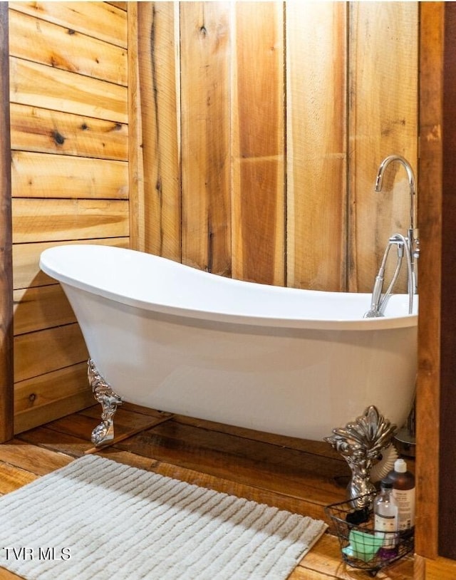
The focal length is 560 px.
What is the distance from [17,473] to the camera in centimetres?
187

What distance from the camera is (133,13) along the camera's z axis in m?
2.66

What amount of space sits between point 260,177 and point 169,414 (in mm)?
1087

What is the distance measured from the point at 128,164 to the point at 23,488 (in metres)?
1.56

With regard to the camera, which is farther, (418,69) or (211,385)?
(418,69)

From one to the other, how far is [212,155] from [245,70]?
0.38m

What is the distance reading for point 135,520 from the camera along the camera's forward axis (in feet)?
5.12

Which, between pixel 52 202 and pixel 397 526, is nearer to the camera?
pixel 397 526

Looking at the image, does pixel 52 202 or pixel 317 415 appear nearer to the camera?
pixel 317 415

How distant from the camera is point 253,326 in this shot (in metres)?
1.53

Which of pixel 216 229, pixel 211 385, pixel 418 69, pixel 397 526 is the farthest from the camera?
pixel 216 229

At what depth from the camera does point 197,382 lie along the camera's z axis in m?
1.70

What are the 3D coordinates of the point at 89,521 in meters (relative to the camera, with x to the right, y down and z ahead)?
(-0.38, 0.64, 1.55)

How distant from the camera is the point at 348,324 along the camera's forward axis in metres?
1.42

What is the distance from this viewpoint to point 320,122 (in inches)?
87.7

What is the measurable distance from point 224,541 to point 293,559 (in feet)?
0.62

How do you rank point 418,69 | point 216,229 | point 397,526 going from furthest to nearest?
point 216,229 > point 418,69 > point 397,526

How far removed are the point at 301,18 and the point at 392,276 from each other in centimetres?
108

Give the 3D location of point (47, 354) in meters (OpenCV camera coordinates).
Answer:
(-0.75, 0.27, 2.33)

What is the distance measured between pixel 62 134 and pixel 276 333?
1.39 meters

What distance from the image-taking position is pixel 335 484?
178 cm

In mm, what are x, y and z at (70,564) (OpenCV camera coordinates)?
(-379, 660, 1353)

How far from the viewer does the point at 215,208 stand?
252 cm
